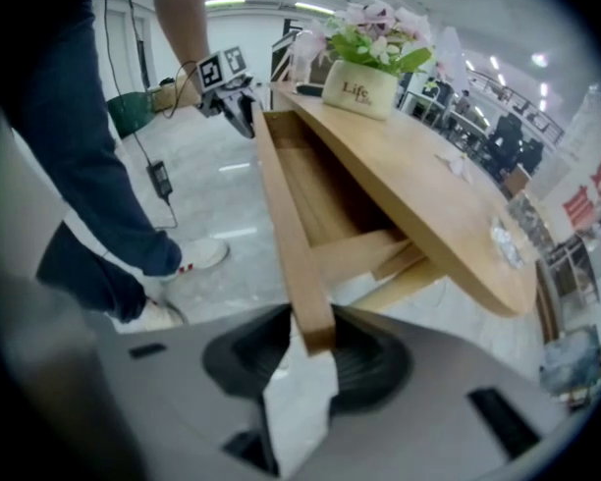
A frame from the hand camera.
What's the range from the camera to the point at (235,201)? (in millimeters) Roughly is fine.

Around 679 millimetres.

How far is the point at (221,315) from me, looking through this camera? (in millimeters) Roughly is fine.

433 millimetres.

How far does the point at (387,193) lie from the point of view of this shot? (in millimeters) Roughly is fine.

The depth is 87 millimetres.

